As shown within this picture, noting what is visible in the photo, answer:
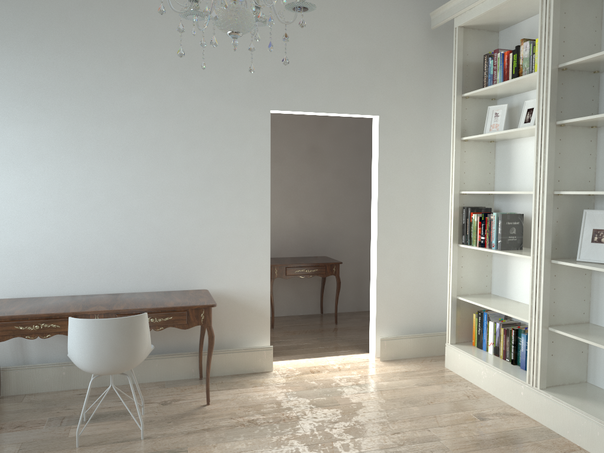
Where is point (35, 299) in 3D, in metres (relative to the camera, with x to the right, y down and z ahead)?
(-1.75, 0.48, 3.43)

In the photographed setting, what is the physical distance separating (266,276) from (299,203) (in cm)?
186

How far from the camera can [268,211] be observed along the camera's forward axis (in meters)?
4.04

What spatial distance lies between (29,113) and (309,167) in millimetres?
2975

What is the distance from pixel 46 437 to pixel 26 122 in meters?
2.02

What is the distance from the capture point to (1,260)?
3534 mm

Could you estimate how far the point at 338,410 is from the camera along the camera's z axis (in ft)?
10.9

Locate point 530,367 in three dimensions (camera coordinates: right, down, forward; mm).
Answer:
(1416, 875, 3240)

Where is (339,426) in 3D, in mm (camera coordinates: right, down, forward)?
(221, 1179, 3089)

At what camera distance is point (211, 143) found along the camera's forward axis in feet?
12.7

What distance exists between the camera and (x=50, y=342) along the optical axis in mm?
3656

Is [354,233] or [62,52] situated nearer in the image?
[62,52]

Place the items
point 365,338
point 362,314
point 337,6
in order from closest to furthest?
point 337,6, point 365,338, point 362,314

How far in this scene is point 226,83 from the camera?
3.88 metres

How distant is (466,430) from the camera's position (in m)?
3.04

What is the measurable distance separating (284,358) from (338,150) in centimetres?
256

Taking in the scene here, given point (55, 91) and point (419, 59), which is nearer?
point (55, 91)

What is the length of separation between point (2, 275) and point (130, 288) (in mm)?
832

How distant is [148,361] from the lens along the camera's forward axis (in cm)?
376

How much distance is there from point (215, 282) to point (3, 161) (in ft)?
5.44

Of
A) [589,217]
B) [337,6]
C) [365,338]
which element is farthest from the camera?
[365,338]

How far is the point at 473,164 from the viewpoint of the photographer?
4.07 metres
